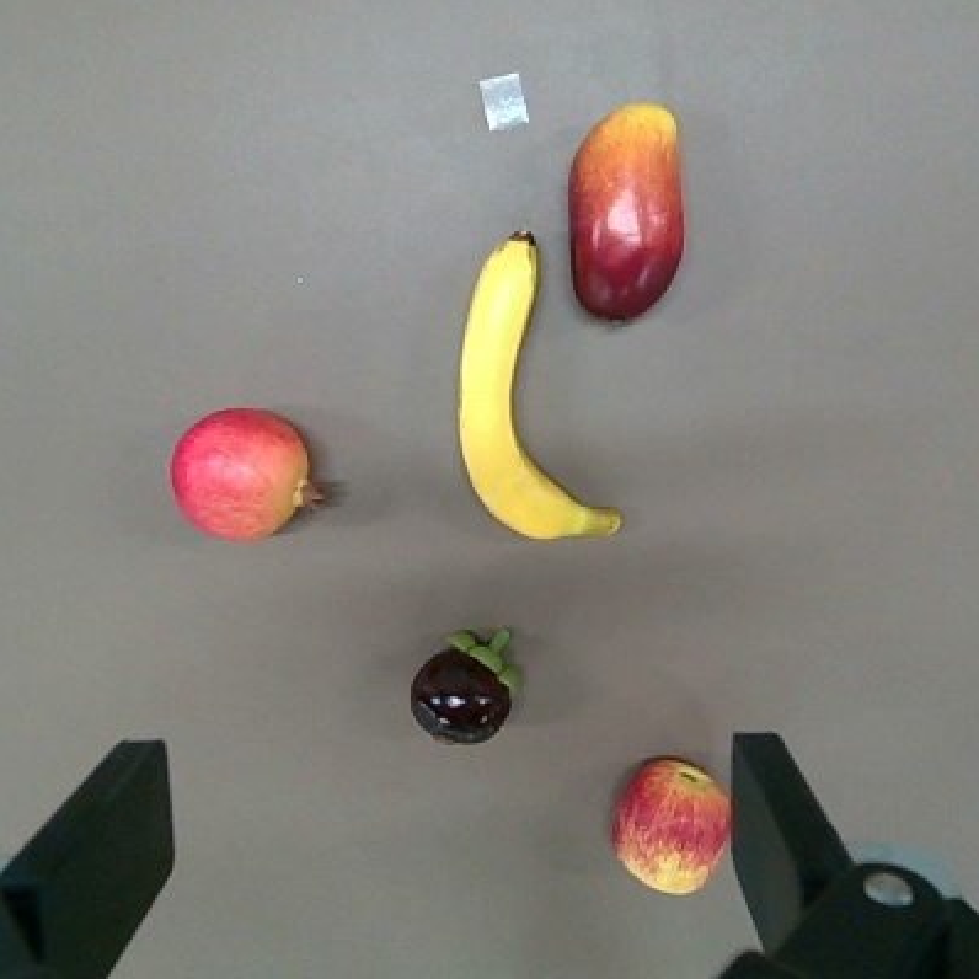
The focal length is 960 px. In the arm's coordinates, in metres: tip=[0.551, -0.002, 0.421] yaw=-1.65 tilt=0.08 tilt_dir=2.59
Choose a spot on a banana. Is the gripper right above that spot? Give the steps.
Banana: at (488, 397)
Spot straight below the gripper: (527, 387)
Error right in the image ≈ -0.021 m
Error up in the image ≈ 0.000 m
Image right, in the arm's axes = (cos(yaw), sin(yaw)) = (cos(-1.65), sin(-1.65)) = (-0.079, -0.997)
Image up, in the arm's axes = (-sin(yaw), cos(yaw)) = (0.997, -0.079)
Move = error right × image right + error up × image up = -0.021 × (-0.079, -0.997) + 0.000 × (0.997, -0.079) = (0.002, 0.021) m
New position = tip + move = (0.551, -0.002) + (0.002, 0.021) = (0.553, 0.019) m
Distance to move = √(0.002² + 0.021²) = 0.021 m
Lined up (within 0.02 m)? 0.021 ≥ 0.02, so no
